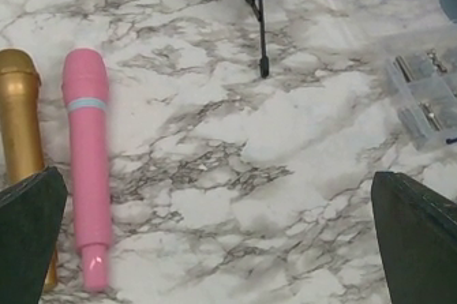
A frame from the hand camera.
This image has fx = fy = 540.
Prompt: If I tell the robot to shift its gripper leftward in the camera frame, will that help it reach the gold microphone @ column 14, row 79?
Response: Yes

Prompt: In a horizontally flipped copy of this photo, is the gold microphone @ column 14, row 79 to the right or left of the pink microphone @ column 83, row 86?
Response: Right

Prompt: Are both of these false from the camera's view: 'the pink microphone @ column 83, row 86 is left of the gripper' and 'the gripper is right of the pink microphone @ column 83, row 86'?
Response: No

